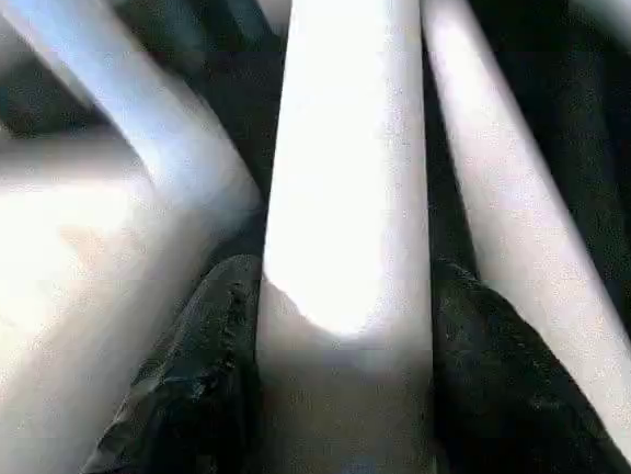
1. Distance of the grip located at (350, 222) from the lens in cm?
About 9 cm.
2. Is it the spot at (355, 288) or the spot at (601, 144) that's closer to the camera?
The spot at (355, 288).
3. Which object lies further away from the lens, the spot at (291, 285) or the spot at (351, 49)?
The spot at (351, 49).
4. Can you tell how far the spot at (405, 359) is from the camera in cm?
About 8 cm.
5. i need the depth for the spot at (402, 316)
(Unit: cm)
About 8 cm.
